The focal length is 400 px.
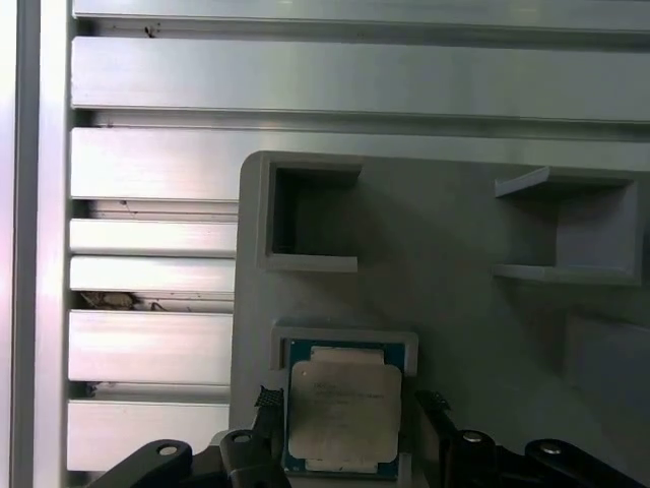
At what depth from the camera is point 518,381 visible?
6.69 inches

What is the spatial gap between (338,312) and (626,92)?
6.28 inches

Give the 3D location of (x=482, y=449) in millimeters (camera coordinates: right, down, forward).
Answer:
(43, 54, 108)

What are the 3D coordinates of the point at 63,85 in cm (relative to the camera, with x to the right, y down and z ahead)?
(-11.3, -7.2, 17.4)

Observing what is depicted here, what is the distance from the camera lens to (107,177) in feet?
0.57

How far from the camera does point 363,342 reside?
0.16 m

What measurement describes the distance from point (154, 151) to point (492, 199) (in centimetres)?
14.6

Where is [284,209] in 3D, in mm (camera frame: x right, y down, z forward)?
(-15, -16, 157)

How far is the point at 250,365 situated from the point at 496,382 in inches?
4.10

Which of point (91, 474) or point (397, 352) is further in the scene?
point (91, 474)

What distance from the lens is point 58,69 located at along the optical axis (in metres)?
0.17

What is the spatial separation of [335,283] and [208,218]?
0.204 feet

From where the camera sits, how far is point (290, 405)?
15.5 centimetres

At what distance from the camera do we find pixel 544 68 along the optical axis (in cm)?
17.5

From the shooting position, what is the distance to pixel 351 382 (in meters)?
0.15

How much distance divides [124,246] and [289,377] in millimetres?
92

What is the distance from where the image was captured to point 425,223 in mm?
168

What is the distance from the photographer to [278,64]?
0.17 meters

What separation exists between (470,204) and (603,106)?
0.252ft
